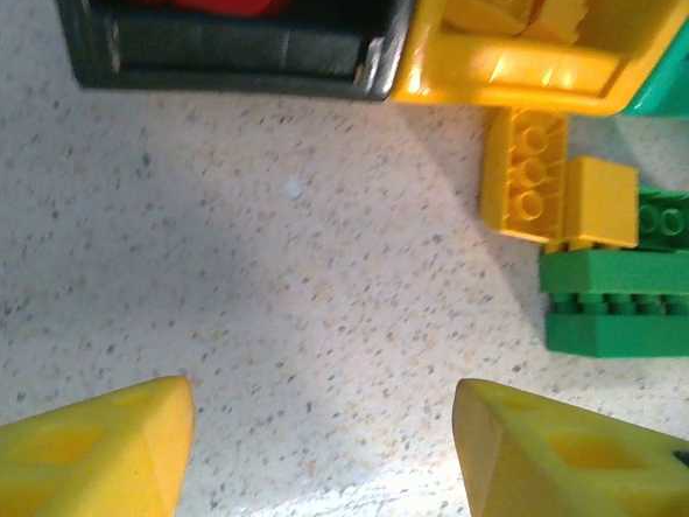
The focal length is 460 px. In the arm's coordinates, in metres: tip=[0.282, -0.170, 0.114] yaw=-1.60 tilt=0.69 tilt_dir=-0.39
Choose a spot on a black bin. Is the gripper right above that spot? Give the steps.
Black bin: at (234, 56)
Spot straight below the gripper: (254, 357)
Error right in the image ≈ -0.015 m
Error up in the image ≈ 0.112 m
Image right, in the arm's axes = (cos(yaw), sin(yaw)) = (cos(-1.60), sin(-1.60)) = (-0.029, -1.000)
Image up, in the arm's axes = (-sin(yaw), cos(yaw)) = (1.000, -0.029)
Move = error right × image right + error up × image up = -0.015 × (-0.029, -1.000) + 0.112 × (1.000, -0.029) = (0.112, 0.012) m
New position = tip + move = (0.282, -0.170) + (0.112, 0.012) = (0.394, -0.158) m
Distance to move = √(0.112² + 0.012²) = 0.113 m
Lined up (within 0.02 m)? 0.113 ≥ 0.02, so no
